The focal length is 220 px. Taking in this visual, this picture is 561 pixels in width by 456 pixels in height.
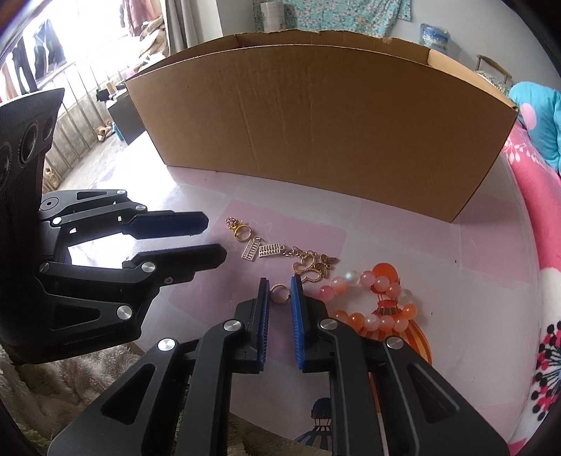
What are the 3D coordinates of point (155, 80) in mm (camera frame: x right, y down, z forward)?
(-102, -124, 123)

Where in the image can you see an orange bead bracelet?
(366, 279)

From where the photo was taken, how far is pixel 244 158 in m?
0.179

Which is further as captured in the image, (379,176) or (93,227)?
(379,176)

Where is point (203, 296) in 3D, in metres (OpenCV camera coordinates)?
(-0.053, 0.045, 0.140)

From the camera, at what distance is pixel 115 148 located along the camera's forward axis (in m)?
1.329

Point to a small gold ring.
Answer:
(279, 293)

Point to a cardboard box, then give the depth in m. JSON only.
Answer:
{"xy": [315, 122], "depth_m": 0.127}

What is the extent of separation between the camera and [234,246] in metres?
0.160

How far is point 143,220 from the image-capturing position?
114mm

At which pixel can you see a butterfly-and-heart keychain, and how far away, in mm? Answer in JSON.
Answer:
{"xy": [308, 266], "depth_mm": 144}

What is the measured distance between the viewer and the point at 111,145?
138.0 cm

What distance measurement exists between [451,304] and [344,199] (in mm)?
121

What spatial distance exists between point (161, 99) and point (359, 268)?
210 millimetres

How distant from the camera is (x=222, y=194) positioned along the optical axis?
0.191m

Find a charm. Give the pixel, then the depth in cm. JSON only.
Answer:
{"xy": [240, 229], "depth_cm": 16.7}

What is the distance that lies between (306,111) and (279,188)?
7.7cm

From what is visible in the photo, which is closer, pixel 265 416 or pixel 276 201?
pixel 265 416

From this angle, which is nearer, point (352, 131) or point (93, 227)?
point (93, 227)

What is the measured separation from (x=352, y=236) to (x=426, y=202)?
7.0cm

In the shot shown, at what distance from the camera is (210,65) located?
0.106 m

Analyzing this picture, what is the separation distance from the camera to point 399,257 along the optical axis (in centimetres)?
13.8
